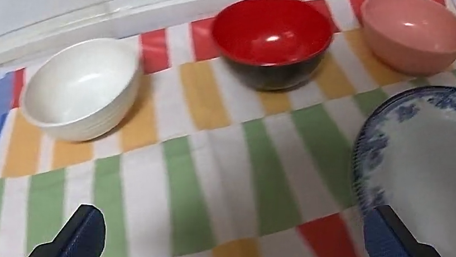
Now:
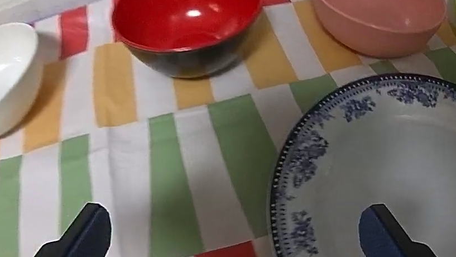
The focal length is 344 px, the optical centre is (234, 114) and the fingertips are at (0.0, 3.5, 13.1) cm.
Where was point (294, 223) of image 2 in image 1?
[372, 195]
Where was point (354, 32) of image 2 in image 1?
[397, 54]
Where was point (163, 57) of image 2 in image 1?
[256, 71]
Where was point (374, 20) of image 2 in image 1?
[412, 45]
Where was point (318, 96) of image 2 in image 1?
[376, 104]
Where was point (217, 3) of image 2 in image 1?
[292, 30]
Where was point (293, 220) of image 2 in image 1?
[372, 194]
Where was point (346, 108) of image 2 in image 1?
[398, 112]
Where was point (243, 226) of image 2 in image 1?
[331, 202]
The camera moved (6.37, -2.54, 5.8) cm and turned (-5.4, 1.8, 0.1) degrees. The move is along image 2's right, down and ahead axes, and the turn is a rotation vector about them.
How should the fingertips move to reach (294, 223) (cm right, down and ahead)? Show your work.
Same point in image 1: (372, 195)
Lens distortion: too large to triangulate
Depth ≈ 19.8 cm
Right of the camera ≈ 3.6 cm
Down from the camera ≈ 6.6 cm
From the fingertips = (right, down, depth) - fingertips = (3.6, 6.6, 19.8) - (0.0, 3.5, 13.1) = (3.6, 3.1, 6.7) cm
Would the fingertips close on that exact spot? no
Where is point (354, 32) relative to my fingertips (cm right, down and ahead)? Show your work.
Same point in image 1: (397, 54)
Lens distortion: too large to triangulate
Depth ≈ 25.7 cm
Right of the camera ≈ 9.6 cm
Down from the camera ≈ -6.6 cm
From the fingertips = (right, down, depth) - fingertips = (9.6, -6.6, 25.7) - (0.0, 3.5, 13.1) = (9.6, -10.1, 12.6) cm
Would the fingertips close on that exact spot? no
